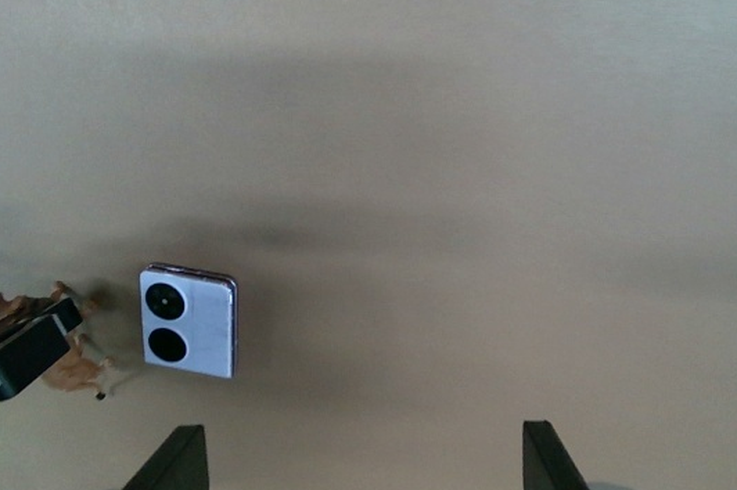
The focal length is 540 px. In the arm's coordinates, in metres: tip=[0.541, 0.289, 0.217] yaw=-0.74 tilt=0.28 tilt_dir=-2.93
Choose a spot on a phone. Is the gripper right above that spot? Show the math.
Phone: at (190, 303)
Where the gripper would land: (435, 214)
Error right in the image ≈ -0.182 m
Error up in the image ≈ -0.072 m
Image right, in the arm's axes = (cos(yaw), sin(yaw)) = (cos(-0.74), sin(-0.74)) = (0.738, -0.674)
Image up, in the arm's axes = (-sin(yaw), cos(yaw)) = (0.674, 0.738)
Move = error right × image right + error up × image up = -0.182 × (0.738, -0.674) + (-0.072) × (0.674, 0.738) = (-0.183, 0.070) m
Goal = tip + move = (0.541, 0.289) + (-0.183, 0.070) = (0.358, 0.359) m
Distance to move = √((-0.183)² + 0.070²) = 0.196 m
Lined up (within 0.02 m)? 0.196 ≥ 0.02, so no
